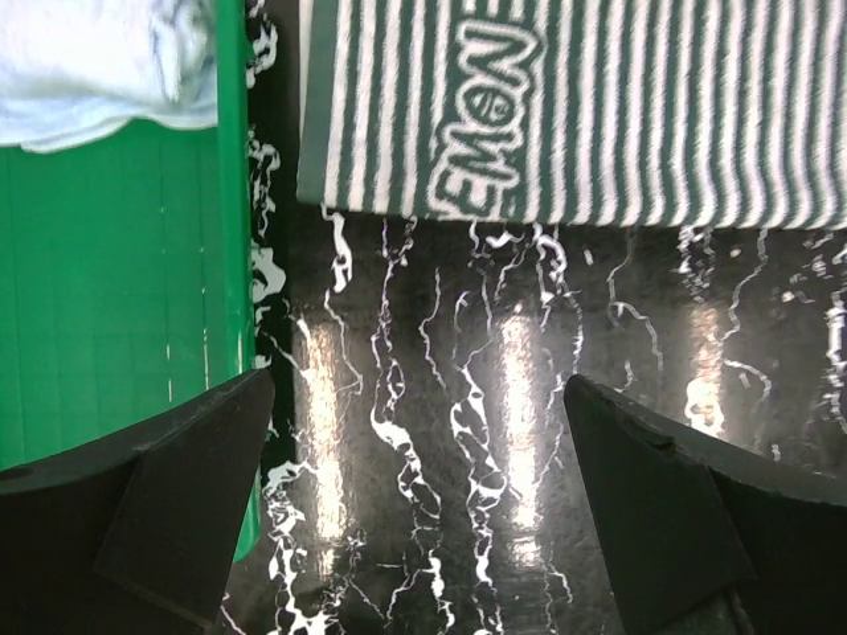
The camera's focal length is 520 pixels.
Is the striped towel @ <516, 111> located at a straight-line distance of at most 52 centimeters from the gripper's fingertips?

yes

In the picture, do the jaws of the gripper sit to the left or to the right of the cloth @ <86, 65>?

right

